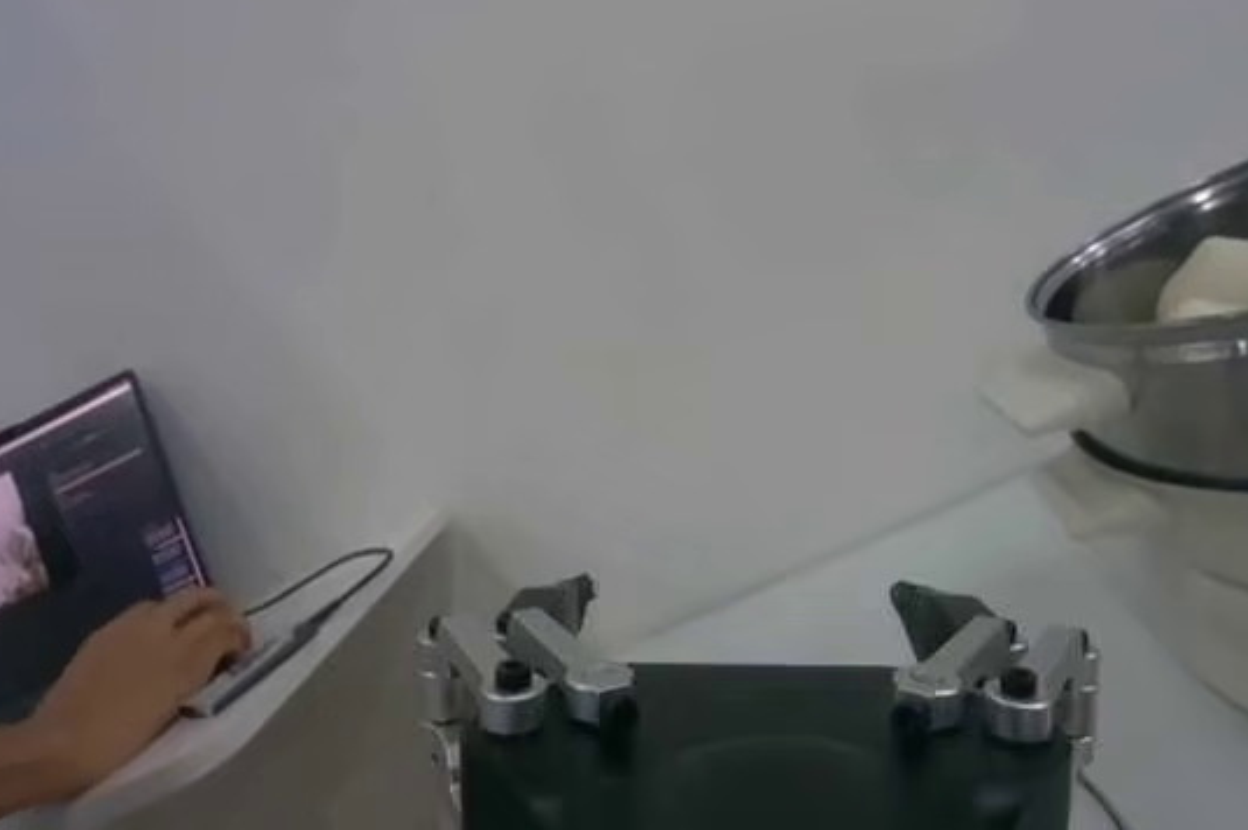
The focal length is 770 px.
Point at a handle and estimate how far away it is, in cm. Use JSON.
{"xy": [1050, 392], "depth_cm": 36.5}
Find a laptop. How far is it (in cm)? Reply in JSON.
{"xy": [82, 549], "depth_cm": 72.3}
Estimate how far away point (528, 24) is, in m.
0.638
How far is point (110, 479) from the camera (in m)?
0.726
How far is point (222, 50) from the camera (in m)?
0.656
